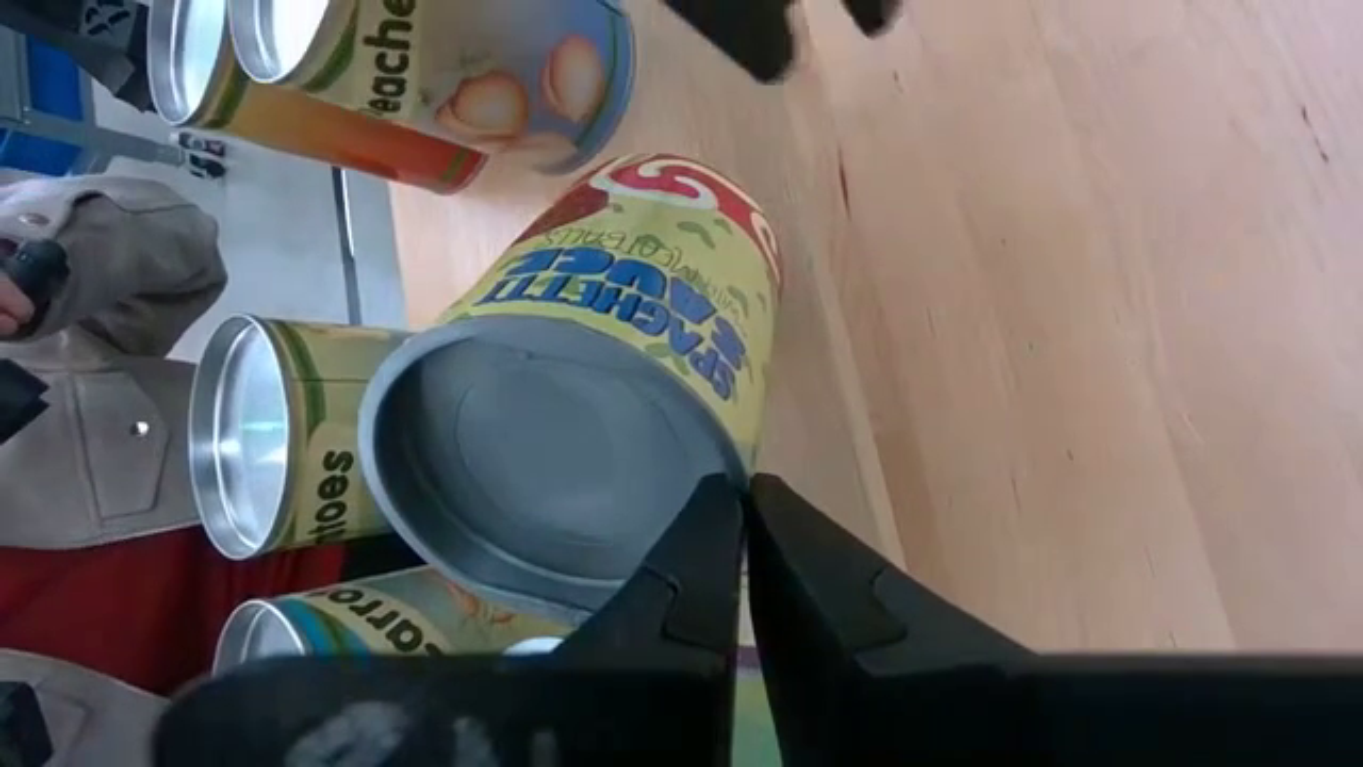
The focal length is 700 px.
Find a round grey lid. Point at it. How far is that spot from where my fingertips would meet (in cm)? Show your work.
Where the fingertips would meet: pixel (748, 503), depth ≈ 10.9 cm
Round grey lid: pixel (239, 403), depth ≈ 19.1 cm
Forward = object depth - fingertip depth = 19.1 - 10.9 = 8.2 cm
Right of the fingertips ≈ -13.3 cm
Down from the fingertips ≈ -1.3 cm
Distance = √(forward² + right² + down²) = √(8.2² + (-13.3)² + (-1.3)²) = 15.7 cm
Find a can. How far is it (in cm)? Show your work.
Location: (503, 75)
Opposite edges: (286, 86), (631, 86)
Apparent size = 631 - 286 = 345 px
Real size ≈ 10.0 cm
Depth = focal length × real size / apparent size = 700 × 10.0 / 345 = 20.3 cm
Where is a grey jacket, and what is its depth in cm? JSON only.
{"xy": [92, 465], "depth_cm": 59.2}
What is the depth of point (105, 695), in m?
0.527
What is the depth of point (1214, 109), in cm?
25.0
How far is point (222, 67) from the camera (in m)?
0.203
